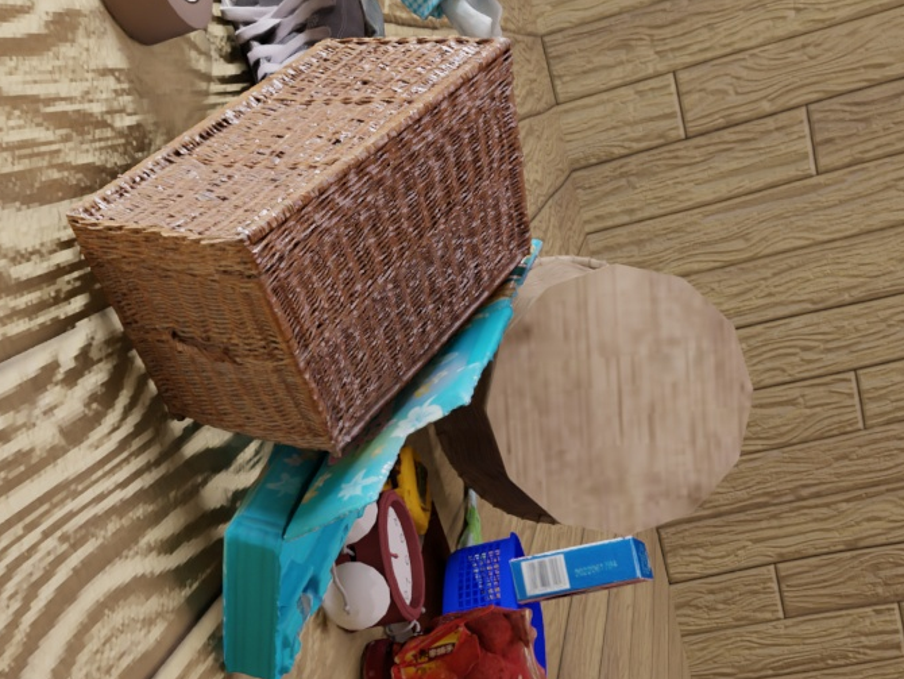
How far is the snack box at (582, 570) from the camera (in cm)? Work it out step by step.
Opposite edges: (512, 582), (649, 556)
Actual size ≈ 10.2 cm
Size in pixels = √((649 - 512)² + (582 - 556)²) = 139 px
Focal length ≈ 1240 px
Depth = focal length · actual size / size in pixels = 1240 · 10.2 / 139 = 91.0 cm
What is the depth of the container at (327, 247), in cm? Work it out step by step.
Opposite edges: (112, 310), (510, 45)
Actual size ≈ 22.0 cm
Size in pixels = √((510 - 112)² + (310 - 45)²) = 478 px
Depth = focal length · actual size / size in pixels = 1240 · 22.0 / 478 = 57.1 cm
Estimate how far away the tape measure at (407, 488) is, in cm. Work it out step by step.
Opposite edges: (409, 441), (422, 536)
Actual size ≈ 6.9 cm
Size in pixels = √((422 - 409)² + (536 - 441)²) = 96 px
Depth = focal length · actual size / size in pixels = 1240 · 6.9 / 96 = 89.1 cm
